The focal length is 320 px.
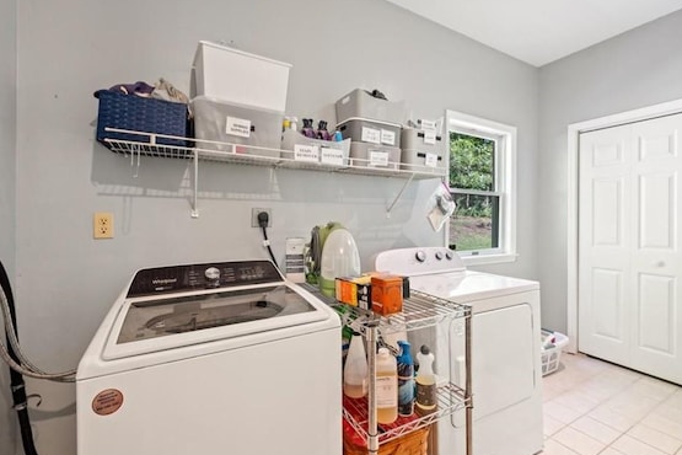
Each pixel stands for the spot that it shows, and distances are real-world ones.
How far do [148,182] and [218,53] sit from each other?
675mm

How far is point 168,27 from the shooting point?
5.16 ft

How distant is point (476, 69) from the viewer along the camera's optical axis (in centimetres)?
267

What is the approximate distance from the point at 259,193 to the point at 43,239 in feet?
2.97

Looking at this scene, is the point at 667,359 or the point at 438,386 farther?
the point at 667,359

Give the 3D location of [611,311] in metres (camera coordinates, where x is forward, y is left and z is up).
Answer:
(2.78, -2.37, -0.73)

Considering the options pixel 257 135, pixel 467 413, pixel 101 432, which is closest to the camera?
pixel 101 432

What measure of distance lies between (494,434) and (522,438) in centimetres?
25

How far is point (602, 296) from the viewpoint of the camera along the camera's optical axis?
111 inches

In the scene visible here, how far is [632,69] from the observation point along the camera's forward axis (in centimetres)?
253

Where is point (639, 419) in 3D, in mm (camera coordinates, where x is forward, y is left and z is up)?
(2039, -1903, -1220)

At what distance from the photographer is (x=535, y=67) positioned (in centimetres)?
314

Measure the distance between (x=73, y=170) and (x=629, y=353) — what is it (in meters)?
3.99

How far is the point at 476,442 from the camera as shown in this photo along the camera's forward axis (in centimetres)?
156

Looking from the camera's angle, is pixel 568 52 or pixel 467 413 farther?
pixel 568 52

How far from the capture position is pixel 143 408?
2.55 feet

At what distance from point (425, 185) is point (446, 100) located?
72cm

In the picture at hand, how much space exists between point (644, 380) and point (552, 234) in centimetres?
133

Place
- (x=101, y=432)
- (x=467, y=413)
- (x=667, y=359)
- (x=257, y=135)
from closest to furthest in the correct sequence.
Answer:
(x=101, y=432) → (x=467, y=413) → (x=257, y=135) → (x=667, y=359)

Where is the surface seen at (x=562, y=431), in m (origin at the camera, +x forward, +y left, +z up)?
(1.98, -1.35, -1.24)

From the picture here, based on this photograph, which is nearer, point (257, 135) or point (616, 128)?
point (257, 135)

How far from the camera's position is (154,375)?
788mm

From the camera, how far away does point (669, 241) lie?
7.99 ft
